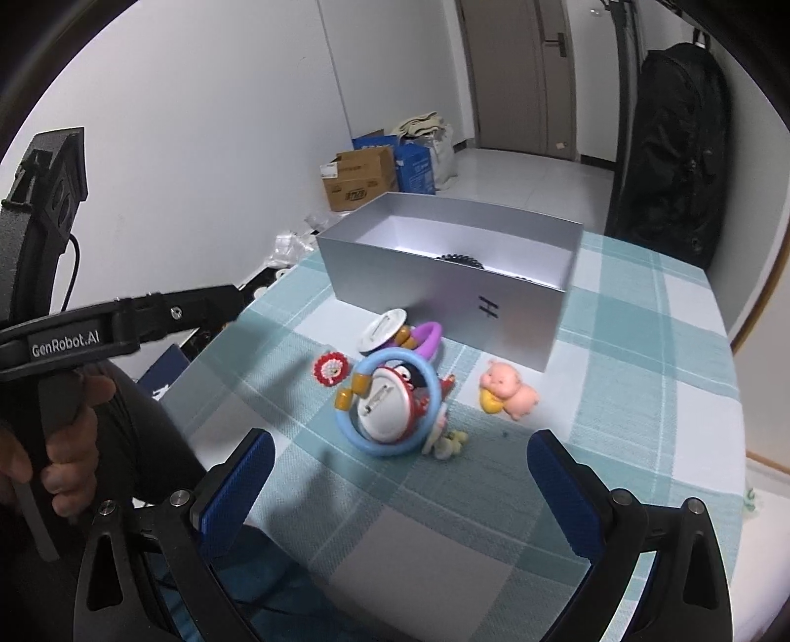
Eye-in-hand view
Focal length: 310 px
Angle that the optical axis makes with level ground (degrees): 42 degrees
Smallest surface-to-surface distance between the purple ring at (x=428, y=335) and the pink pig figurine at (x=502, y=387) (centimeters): 3 centimetres
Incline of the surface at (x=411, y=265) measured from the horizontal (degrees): 89 degrees
